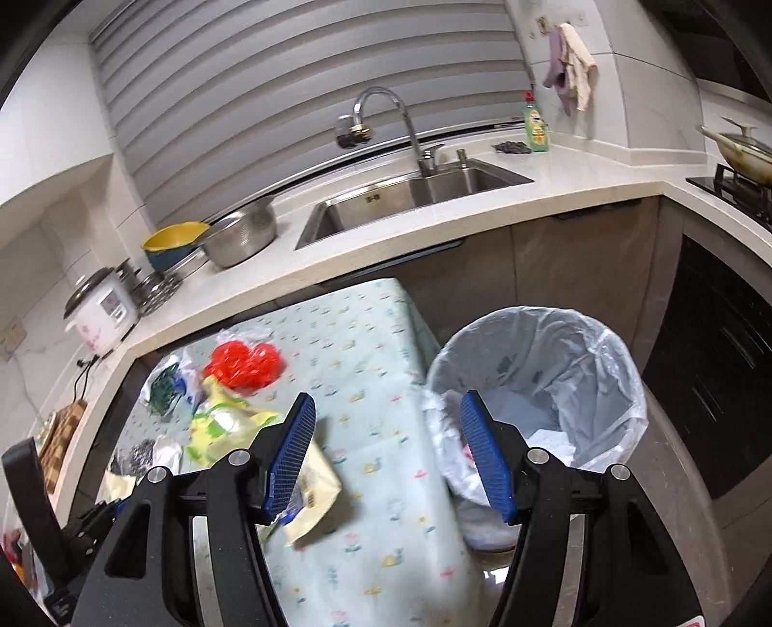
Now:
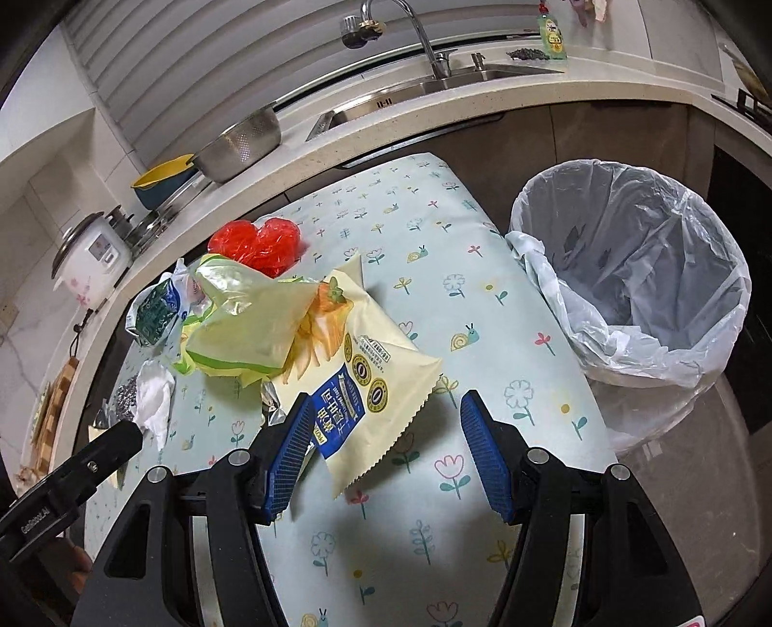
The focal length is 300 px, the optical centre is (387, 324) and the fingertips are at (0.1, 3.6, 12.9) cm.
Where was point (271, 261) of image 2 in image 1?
[258, 377]
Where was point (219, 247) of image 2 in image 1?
[219, 364]
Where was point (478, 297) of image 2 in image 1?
[388, 439]
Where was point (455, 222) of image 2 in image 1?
[390, 370]
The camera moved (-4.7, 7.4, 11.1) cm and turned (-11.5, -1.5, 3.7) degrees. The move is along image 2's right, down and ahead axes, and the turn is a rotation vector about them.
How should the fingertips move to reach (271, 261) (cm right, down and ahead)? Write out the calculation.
In image 1: (258, 377)
Lens distortion: too large to triangulate
Depth: about 30.3 cm
Right of the camera: about -12.6 cm
Down from the camera: about -6.8 cm
From the fingertips = (right, down, depth) - fingertips = (-12.6, -6.8, 30.3) - (0.1, 3.6, 12.9) = (-12.7, -10.4, 17.4) cm
Is that point where the fingertips would close? no
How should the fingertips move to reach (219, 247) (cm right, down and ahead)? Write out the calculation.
In image 1: (219, 364)
Lens distortion: too large to triangulate
Depth: about 27.6 cm
Right of the camera: about -17.9 cm
Down from the camera: about -8.2 cm
From the fingertips = (right, down, depth) - fingertips = (-17.9, -8.2, 27.6) - (0.1, 3.6, 12.9) = (-18.0, -11.8, 14.7) cm
Is that point where the fingertips would close? no
